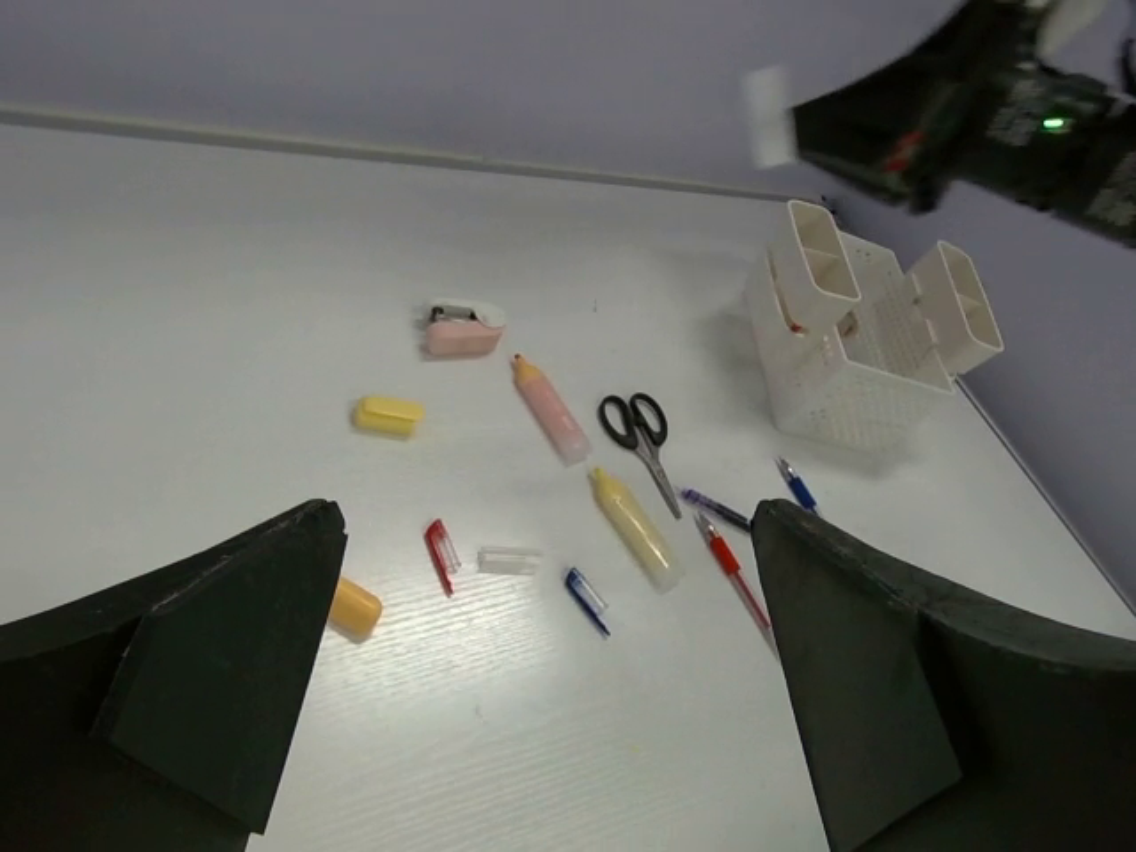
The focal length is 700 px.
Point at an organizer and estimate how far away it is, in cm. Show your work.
Location: (861, 382)
Opposite edges: (750, 304), (971, 368)
Size in pixels = √((971 - 750)² + (368 - 304)²) = 230 px
True size ≈ 20.5 cm
Depth = focal length · true size / size in pixels = 700 · 20.5 / 230 = 62.4 cm
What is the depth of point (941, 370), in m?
0.619
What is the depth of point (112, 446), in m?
0.400
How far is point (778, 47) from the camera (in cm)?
76.0
